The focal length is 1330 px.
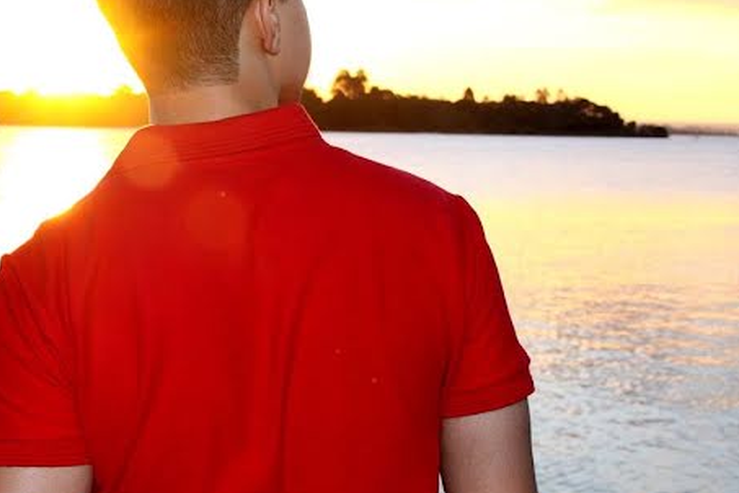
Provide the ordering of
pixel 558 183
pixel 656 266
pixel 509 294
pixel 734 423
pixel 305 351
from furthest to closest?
pixel 558 183
pixel 656 266
pixel 509 294
pixel 734 423
pixel 305 351

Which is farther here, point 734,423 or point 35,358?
point 734,423

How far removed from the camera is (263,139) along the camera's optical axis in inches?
90.0

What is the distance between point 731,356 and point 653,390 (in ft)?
13.5

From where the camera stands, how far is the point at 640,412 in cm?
1693

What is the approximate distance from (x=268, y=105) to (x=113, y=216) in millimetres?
361

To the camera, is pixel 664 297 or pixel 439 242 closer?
pixel 439 242

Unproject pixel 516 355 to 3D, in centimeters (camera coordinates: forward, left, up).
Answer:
(247, -27, -20)

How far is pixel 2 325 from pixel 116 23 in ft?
1.96

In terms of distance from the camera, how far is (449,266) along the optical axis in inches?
90.6

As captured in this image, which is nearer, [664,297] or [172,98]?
[172,98]

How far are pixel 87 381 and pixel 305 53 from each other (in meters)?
0.75

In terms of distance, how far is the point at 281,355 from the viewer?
86.3 inches

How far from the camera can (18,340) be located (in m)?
2.27

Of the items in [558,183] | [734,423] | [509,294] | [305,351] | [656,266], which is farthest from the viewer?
[558,183]

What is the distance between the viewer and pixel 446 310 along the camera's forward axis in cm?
232

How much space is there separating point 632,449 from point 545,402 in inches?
85.5

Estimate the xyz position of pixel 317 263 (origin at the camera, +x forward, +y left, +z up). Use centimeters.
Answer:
(221, 9, -3)

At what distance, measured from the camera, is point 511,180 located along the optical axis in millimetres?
79313

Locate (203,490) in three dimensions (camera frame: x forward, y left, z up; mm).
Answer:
(2207, 279, -410)

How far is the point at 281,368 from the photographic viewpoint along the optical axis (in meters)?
2.19

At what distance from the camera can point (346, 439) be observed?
222 cm

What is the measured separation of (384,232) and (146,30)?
58 cm
